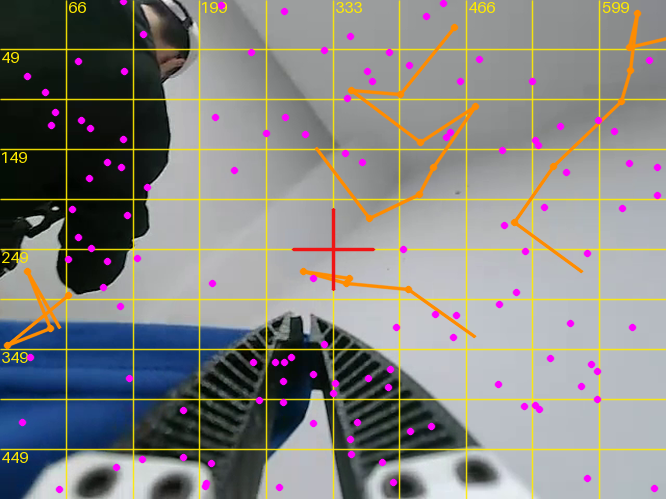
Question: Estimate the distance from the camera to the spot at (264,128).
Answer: In camera coordinates, the spot at (264,128) has a depth of 133.9 cm.

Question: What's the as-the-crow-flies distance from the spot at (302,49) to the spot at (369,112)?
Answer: The straight-line distance between the spot at (302,49) and the spot at (369,112) is 23.3 cm.

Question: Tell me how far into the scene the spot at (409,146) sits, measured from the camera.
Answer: The camera is separated from the spot at (409,146) by 106.2 cm.

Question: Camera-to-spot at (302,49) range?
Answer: The camera is separated from the spot at (302,49) by 114.0 cm.

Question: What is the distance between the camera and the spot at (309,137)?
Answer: The range from the camera to the spot at (309,137) is 138.9 cm.

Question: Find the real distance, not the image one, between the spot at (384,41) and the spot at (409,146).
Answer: The real-world distance between the spot at (384,41) and the spot at (409,146) is approximately 24.4 cm.

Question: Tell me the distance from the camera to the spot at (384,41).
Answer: The camera's distance to the spot at (384,41) comes out to 90.0 cm.

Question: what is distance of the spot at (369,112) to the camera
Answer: From the lens, the spot at (369,112) is about 109.5 cm away.

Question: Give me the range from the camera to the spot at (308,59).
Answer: By my estimate, the spot at (308,59) is 114.6 cm from the camera.

